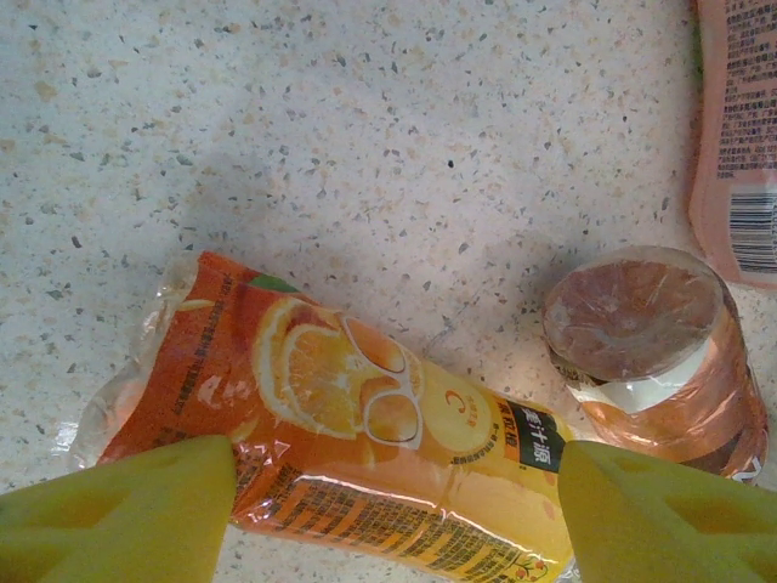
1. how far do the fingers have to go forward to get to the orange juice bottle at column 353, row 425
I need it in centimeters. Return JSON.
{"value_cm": 1.2}
